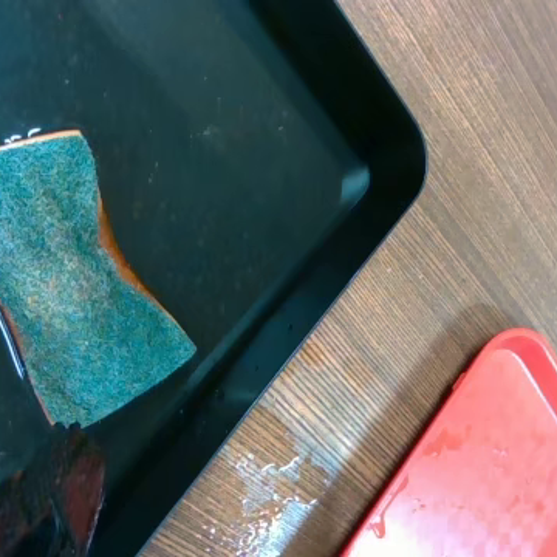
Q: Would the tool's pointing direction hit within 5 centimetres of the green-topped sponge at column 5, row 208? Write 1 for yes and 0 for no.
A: 0
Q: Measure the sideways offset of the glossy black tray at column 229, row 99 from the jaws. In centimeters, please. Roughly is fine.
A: left by 5 centimetres
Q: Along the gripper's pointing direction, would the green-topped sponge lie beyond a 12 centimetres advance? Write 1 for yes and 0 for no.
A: 0
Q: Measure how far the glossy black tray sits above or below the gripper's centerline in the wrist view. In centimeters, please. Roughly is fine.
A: up by 5 centimetres
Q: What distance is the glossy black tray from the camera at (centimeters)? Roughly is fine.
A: 22 centimetres
